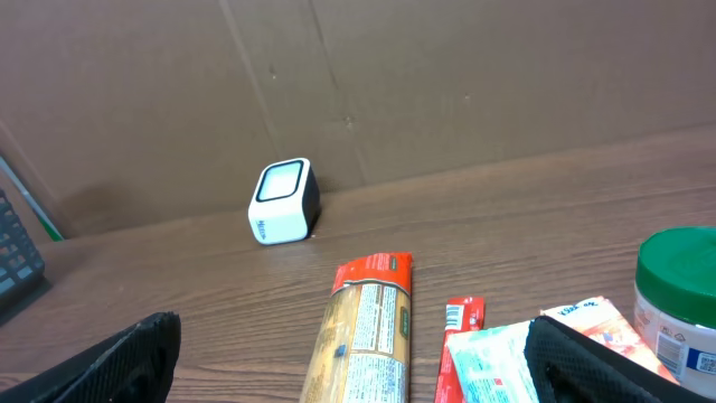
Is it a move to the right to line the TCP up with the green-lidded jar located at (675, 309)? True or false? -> true
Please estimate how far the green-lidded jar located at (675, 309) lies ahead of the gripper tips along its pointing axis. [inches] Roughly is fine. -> 3
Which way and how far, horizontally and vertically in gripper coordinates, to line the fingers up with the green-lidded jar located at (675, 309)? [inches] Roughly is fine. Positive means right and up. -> (7, -3)
